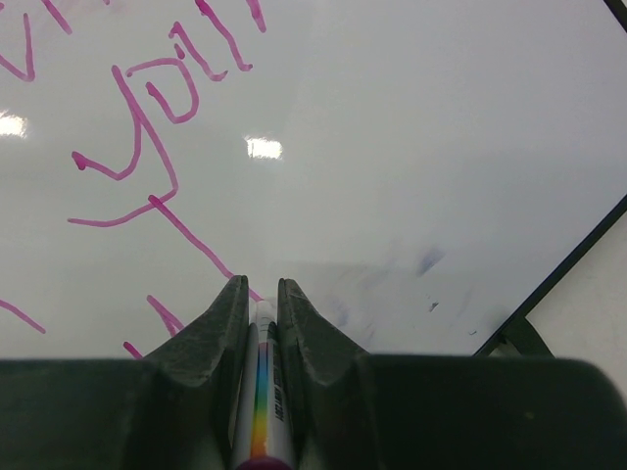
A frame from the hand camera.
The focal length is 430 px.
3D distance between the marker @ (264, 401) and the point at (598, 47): 8.5 inches.
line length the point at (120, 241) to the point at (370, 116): 4.6 inches.
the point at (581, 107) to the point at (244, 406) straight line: 8.1 inches.
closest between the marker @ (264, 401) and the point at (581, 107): The marker @ (264, 401).
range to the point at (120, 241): 6.5 inches.
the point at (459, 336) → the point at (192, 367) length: 6.6 inches.
